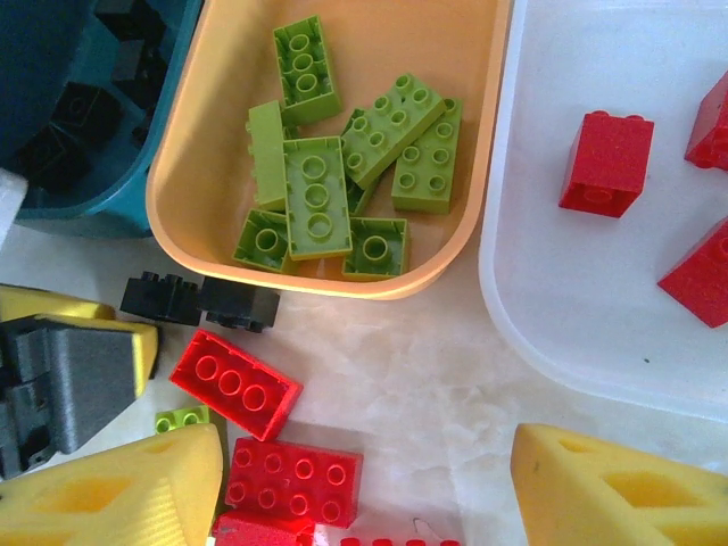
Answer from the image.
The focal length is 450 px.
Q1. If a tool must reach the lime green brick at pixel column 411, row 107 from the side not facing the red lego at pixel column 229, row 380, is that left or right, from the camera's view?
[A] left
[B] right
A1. [B] right

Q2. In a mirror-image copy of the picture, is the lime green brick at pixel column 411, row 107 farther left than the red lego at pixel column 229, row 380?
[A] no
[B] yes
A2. [B] yes

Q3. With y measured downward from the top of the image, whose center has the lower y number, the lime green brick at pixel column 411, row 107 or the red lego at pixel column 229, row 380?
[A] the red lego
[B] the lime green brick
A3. [B] the lime green brick

